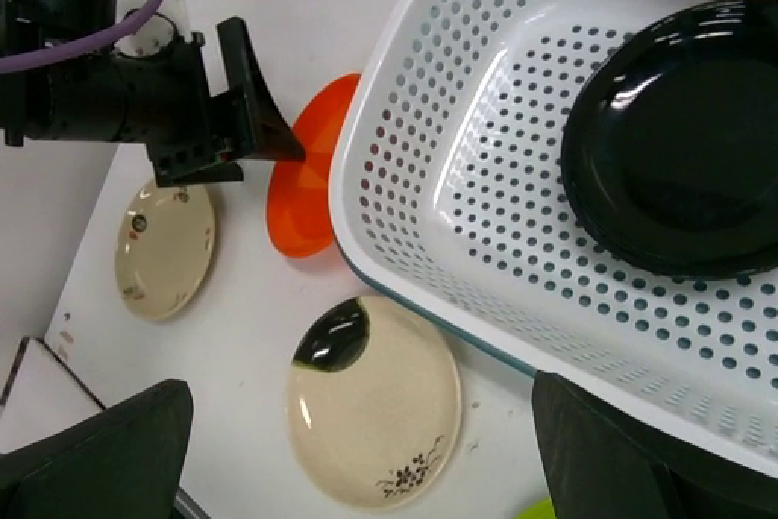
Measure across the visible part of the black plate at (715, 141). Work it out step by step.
True size ≈ 14.5 cm
Edges: (712, 3), (712, 276)
Apparent size = 276 − 3 = 273 px
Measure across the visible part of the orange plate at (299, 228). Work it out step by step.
True size ≈ 14.2 cm
Edges: (294, 256), (321, 90)
Apparent size = √((321 − 294)² + (256 − 90)²) = 168 px
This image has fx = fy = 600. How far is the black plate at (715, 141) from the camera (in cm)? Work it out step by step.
Distance = focal length × true size / apparent size = 600 × 14.5 / 273 = 31.9 cm
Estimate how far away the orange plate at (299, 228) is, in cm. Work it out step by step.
Distance = focal length × true size / apparent size = 600 × 14.2 / 168 = 50.7 cm
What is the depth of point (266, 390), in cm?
49.9
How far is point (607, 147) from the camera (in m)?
0.339
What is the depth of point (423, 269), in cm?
37.9
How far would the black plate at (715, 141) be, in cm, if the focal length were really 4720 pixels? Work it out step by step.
Distance = focal length × true size / apparent size = 4720 × 14.5 / 273 = 250.7 cm
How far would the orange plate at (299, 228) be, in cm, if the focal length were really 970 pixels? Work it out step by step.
Distance = focal length × true size / apparent size = 970 × 14.2 / 168 = 82.0 cm
